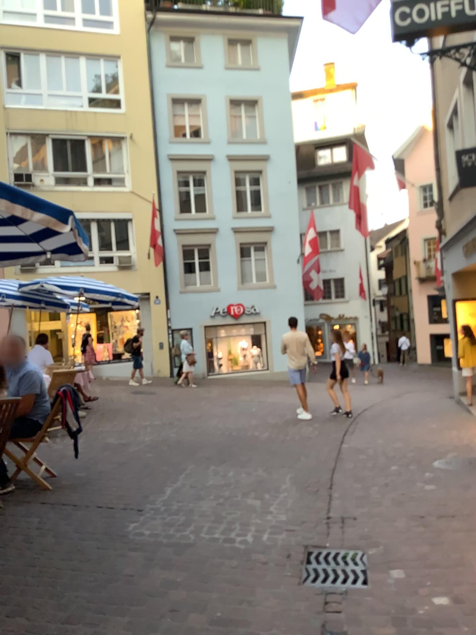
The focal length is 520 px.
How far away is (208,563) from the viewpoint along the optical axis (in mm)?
3088

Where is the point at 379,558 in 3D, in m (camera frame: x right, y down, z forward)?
(0.85, 1.47, 3.10)

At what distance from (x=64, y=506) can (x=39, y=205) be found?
8.02 ft

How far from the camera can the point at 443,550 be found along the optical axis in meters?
3.12

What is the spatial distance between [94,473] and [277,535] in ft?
6.92

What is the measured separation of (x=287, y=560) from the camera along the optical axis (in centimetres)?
312

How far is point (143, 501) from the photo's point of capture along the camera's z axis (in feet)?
13.6

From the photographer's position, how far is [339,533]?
3.50 metres

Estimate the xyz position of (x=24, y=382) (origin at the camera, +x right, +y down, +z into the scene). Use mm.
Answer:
(-1851, 623, 4551)

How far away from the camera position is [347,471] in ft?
15.7

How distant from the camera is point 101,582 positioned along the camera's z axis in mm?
2850

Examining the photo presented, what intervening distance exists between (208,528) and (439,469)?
88.5 inches

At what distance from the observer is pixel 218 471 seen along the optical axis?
489 cm

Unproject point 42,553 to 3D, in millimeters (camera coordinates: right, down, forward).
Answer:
(-1200, 1494, 3215)

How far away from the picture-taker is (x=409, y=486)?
4.29 m
